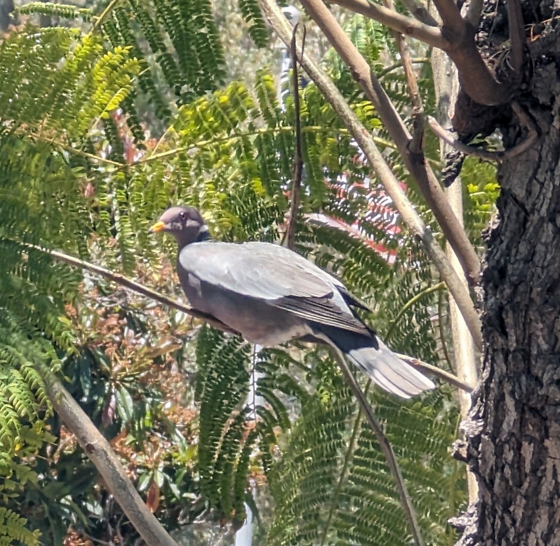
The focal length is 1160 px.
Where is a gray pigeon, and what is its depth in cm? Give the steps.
Location: (279, 298)
Opposite edges: (151, 227), (431, 388)
Size in the image = √((431 - 151)² + (388 - 227)²) = 323 px
True size ≈ 36.3 cm
Distance = focal length × true size / size in the image = 1160 × 36.3 / 323 = 130.4 cm
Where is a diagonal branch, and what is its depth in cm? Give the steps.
Location: (192, 311)
Opposite edges: (31, 244), (464, 389)
Size in the image = √((464 - 31)² + (389 - 244)²) = 457 px
True size ≈ 44.4 cm
Distance = focal length × true size / size in the image = 1160 × 44.4 / 457 = 112.7 cm
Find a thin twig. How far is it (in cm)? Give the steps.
Location: (297, 145)
Opposite edges: (291, 249), (297, 23)
Size in the image = √((297 - 291)² + (249 - 23)²) = 226 px
True size ≈ 22.7 cm
Distance = focal length × true size / size in the image = 1160 × 22.7 / 226 = 116.5 cm
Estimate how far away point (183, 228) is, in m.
1.377
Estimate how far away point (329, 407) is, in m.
1.386
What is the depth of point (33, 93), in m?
1.283
